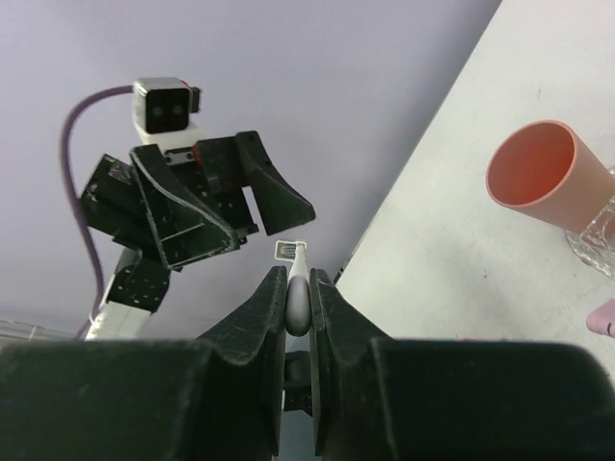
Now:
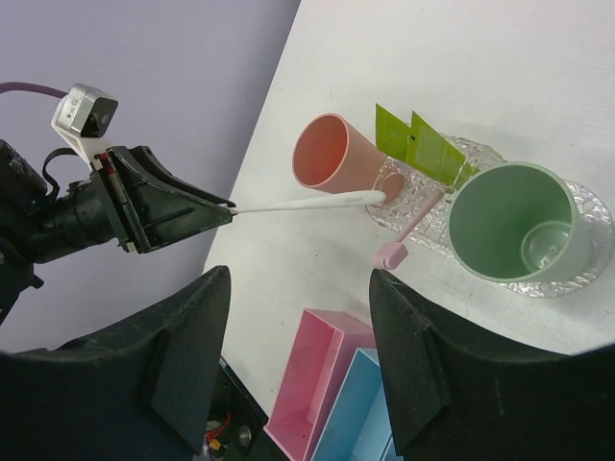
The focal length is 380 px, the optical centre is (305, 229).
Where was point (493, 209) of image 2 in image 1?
out of view
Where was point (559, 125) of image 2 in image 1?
out of view
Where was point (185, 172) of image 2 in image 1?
[351, 159]
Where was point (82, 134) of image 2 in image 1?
moved
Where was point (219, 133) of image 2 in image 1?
[392, 122]
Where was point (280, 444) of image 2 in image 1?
out of view
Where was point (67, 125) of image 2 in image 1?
moved
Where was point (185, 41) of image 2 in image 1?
[378, 25]
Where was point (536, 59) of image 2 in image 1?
out of view
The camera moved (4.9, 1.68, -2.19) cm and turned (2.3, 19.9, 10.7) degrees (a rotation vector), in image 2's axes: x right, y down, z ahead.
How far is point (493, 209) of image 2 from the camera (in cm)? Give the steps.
Same point in image 1: out of view, so can't triangulate
Estimated depth ≈ 32.2 cm
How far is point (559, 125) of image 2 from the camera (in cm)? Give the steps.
Same point in image 1: out of view, so can't triangulate
Estimated depth ≈ 37.2 cm
